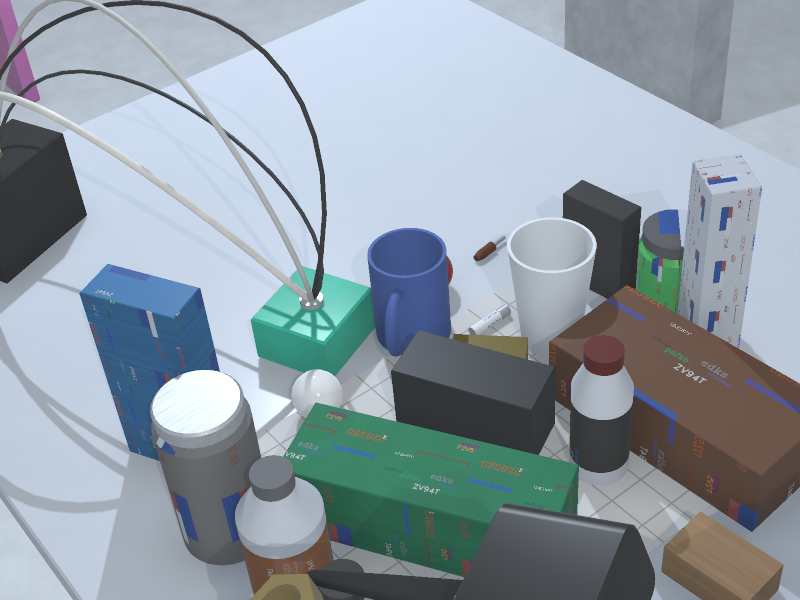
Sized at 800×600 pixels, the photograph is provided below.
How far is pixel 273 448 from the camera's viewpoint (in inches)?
40.66

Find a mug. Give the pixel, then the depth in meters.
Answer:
(409, 293), 1.056 meters

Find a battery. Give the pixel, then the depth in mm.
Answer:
(490, 320), 1118 mm

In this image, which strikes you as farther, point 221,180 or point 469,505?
point 221,180

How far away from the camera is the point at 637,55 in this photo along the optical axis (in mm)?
2404

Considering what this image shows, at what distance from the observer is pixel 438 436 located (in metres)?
0.933

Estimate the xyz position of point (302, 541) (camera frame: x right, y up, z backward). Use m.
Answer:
(-0.066, -0.164, -0.845)

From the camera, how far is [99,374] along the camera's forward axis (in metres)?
1.116

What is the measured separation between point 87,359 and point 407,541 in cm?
38.1

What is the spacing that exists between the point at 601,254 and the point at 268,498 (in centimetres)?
42.7

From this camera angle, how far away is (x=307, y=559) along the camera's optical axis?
859 millimetres

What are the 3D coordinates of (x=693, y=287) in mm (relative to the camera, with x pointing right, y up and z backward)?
(240, 10, -1019)

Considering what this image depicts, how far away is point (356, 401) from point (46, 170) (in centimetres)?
41.0

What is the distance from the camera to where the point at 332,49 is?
1524 millimetres

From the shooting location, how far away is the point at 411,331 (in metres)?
1.085

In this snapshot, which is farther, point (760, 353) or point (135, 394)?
point (760, 353)

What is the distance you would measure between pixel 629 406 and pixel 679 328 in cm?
11.1

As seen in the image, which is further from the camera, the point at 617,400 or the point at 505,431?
the point at 505,431

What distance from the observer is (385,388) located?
107.6 cm
